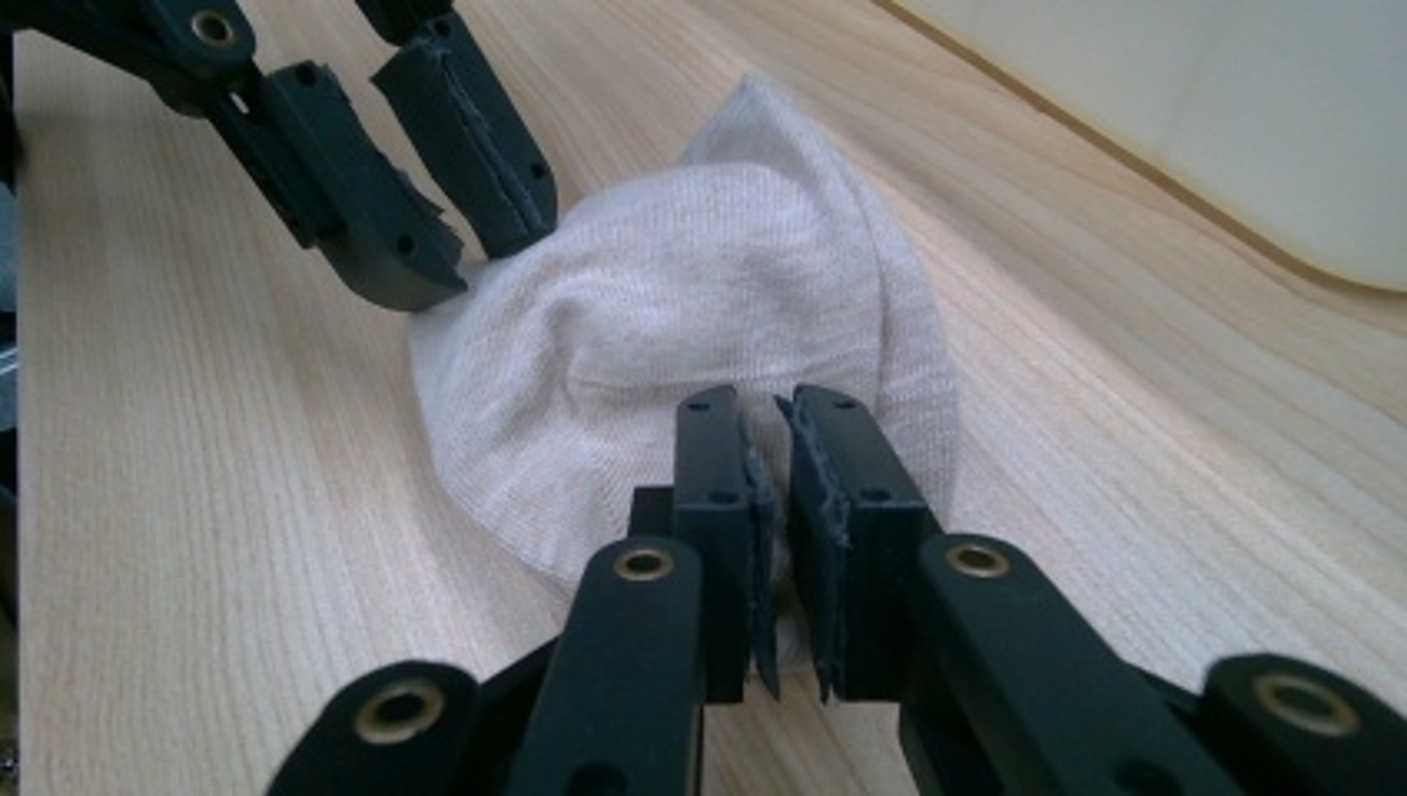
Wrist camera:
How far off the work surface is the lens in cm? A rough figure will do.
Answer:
The camera is at 11cm.
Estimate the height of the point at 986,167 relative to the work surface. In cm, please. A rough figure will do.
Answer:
Its height is 0cm.
